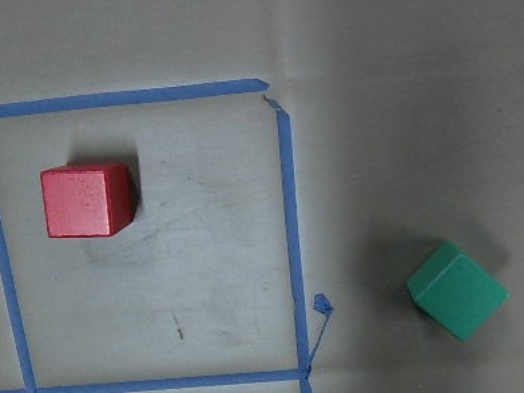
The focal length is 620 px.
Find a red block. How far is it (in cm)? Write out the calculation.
Pixel: (86, 197)
Opposite edges: (44, 203), (130, 198)
Apparent size = √((130 - 44)² + (203 - 198)²) = 86 px
Actual size ≈ 6.1 cm
Depth = focal length · actual size / apparent size = 620 · 6.1 / 86 = 44.0 cm
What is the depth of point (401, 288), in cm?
50.2
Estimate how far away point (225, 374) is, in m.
0.515
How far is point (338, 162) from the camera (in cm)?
47.1
